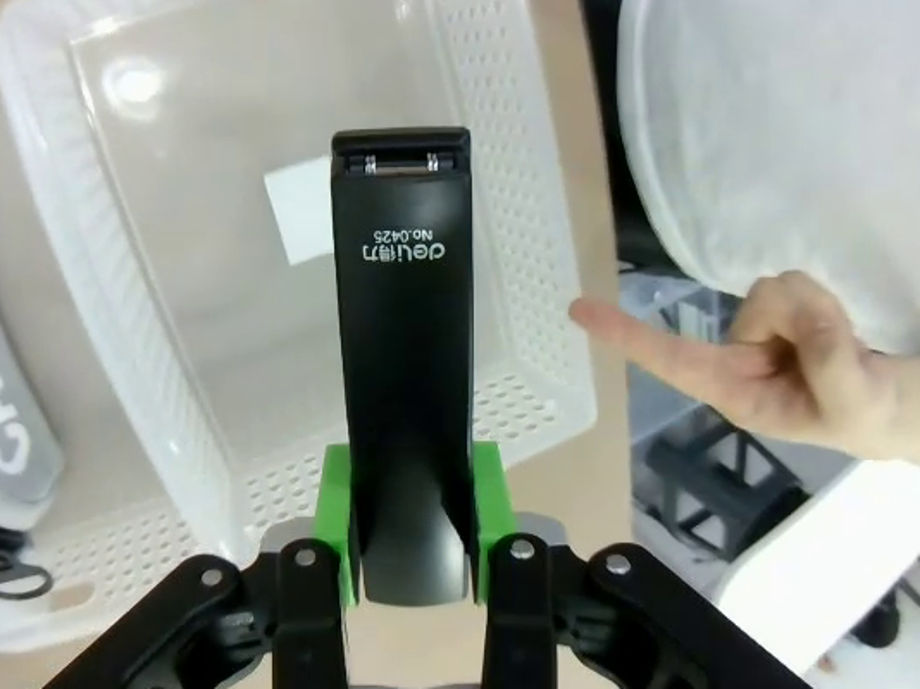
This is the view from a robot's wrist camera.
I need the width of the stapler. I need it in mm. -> 28 mm
